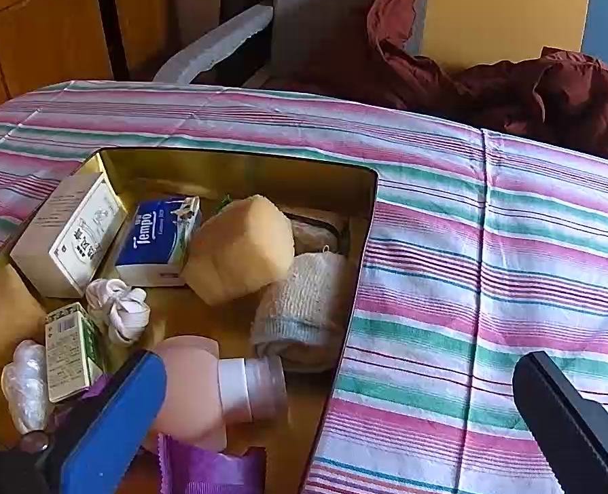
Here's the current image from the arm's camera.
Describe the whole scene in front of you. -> A gold-coloured metal tin full of small items sits on a table covered with a striped cloth. The tin holds boxes, a pack of tissues, a peach-coloured bottle, a sponge-like block and a purple wrapper, among other things. Dark gripper jaws show at the bottom edge, and dark red fabric is bunched up in the background.
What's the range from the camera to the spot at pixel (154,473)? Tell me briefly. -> About 20.6 cm.
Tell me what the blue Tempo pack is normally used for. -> Wiping noses, hands or faces.
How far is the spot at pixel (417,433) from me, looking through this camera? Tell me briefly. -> Somewhere near 21.6 cm.
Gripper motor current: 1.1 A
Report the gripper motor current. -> The gripper motor current is 1.1 A.
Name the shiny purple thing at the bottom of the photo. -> It is a purple plastic wrapper or packet.
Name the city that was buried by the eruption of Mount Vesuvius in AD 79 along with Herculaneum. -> Pompeii was buried by that eruption along with Herculaneum.
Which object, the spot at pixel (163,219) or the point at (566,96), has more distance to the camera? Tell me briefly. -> Probably the point at (566,96).
